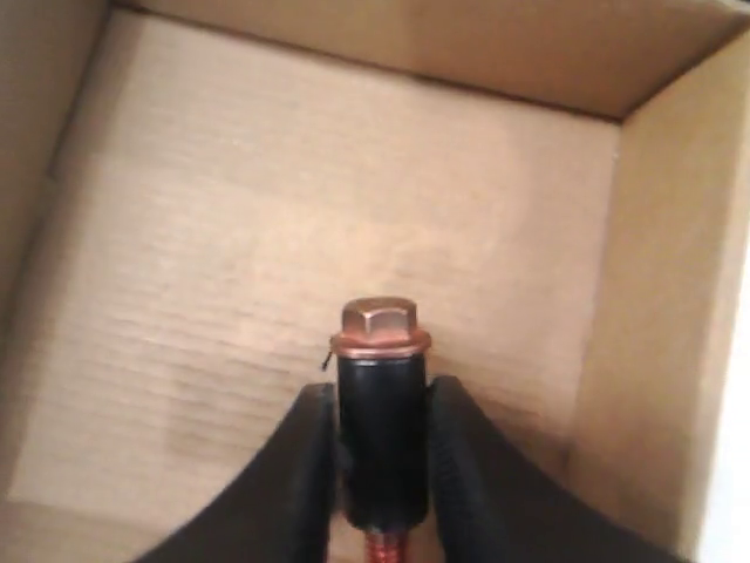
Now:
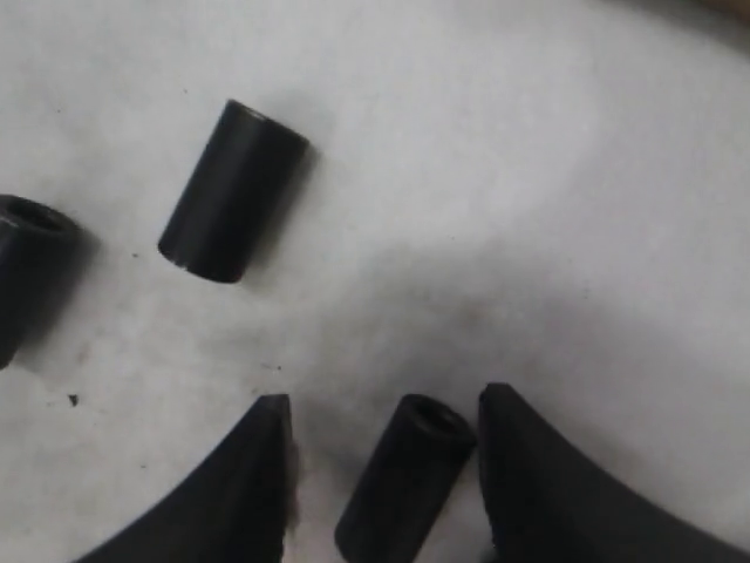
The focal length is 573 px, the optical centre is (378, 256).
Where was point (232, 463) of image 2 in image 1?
on the gripper
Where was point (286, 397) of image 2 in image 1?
on the gripper
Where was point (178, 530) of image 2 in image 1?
on the gripper
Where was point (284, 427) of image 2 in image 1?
on the gripper
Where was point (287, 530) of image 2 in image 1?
on the gripper
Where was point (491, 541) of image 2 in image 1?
on the gripper
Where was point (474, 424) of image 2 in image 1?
on the gripper
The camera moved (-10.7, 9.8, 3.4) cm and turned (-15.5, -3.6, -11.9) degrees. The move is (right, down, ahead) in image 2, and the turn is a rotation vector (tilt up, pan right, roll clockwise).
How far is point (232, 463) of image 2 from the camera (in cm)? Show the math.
Same point in image 1: it moves with the camera, so can't triangulate
Depth by eye: about 8.8 cm
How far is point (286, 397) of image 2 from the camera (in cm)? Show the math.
Same point in image 1: it moves with the camera, so can't triangulate
Depth by eye: about 11.5 cm
